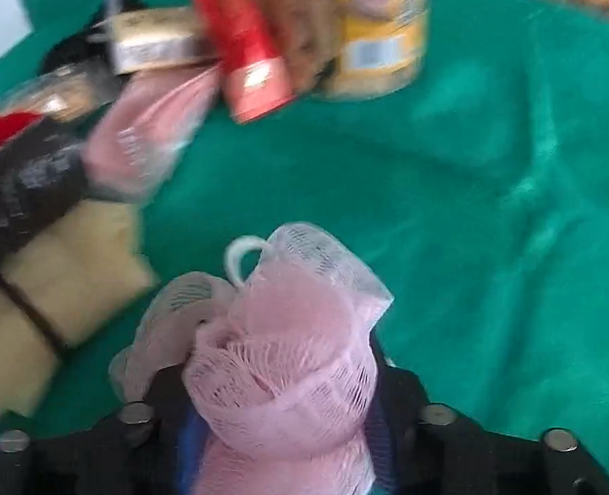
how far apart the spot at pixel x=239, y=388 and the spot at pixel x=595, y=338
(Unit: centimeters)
15.2
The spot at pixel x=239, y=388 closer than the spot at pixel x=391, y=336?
Yes.
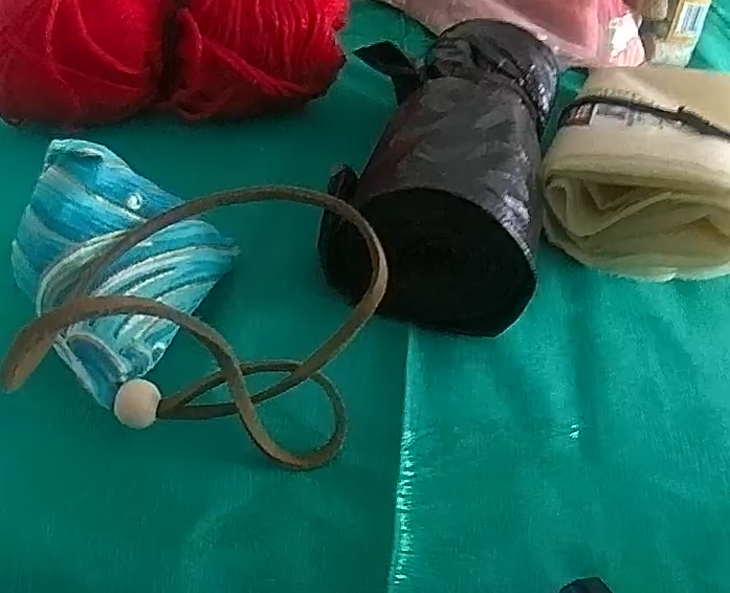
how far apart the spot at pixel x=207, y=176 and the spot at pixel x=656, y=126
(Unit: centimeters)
13.3
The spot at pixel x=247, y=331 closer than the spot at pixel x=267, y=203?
Yes.
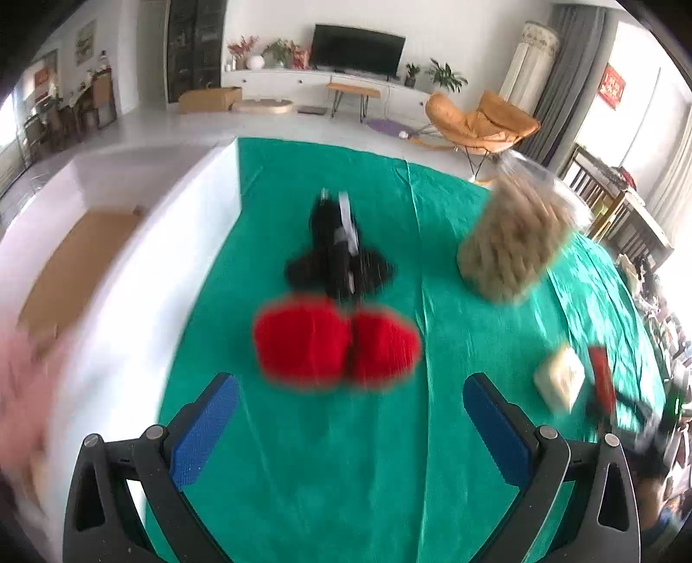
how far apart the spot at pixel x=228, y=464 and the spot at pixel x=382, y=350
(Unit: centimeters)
13.9
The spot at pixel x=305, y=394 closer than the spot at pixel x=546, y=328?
Yes.
